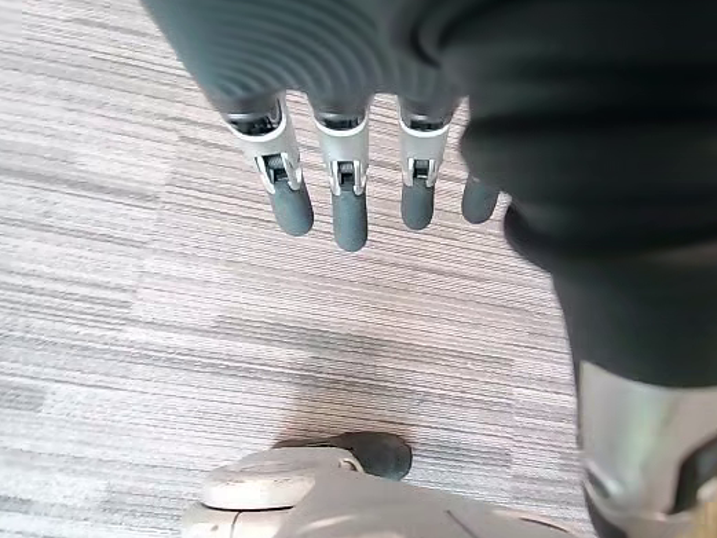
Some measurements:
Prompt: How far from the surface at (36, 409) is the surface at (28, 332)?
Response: 9.3 centimetres

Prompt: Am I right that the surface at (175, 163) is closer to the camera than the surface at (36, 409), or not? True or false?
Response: false

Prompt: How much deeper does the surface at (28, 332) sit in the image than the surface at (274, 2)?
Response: 46.2 centimetres

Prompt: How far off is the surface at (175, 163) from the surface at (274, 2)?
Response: 59.8 centimetres

